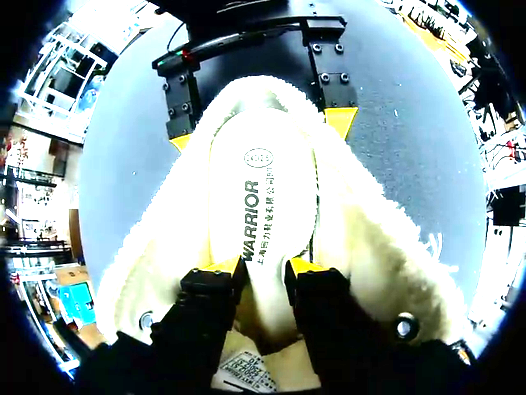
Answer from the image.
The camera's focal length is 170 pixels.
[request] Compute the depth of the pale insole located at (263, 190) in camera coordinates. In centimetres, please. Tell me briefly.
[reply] I'd say 9.9 centimetres.
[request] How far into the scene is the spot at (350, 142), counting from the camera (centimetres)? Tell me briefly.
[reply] Maybe 11.1 centimetres.
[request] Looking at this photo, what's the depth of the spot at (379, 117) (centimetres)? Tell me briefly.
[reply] Looks like 10.7 centimetres.
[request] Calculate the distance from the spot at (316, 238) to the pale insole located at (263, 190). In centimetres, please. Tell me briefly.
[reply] About 4.3 centimetres apart.
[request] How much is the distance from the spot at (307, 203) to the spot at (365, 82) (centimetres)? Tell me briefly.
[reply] It's about 12.2 centimetres.
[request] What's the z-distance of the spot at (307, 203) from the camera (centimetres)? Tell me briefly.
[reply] I'd say 9.6 centimetres.
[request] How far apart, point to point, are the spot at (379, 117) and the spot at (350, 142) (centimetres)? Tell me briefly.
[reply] About 3.8 centimetres.
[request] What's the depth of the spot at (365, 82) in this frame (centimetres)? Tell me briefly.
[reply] Maybe 11.0 centimetres.
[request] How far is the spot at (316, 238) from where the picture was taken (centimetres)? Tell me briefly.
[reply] The camera is 9.8 centimetres from the spot at (316, 238).
